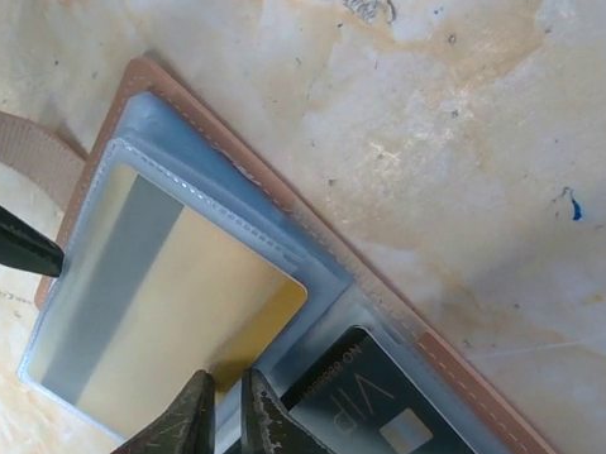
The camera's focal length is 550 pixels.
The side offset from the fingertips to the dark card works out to 3 centimeters right.
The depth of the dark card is 13 centimeters.
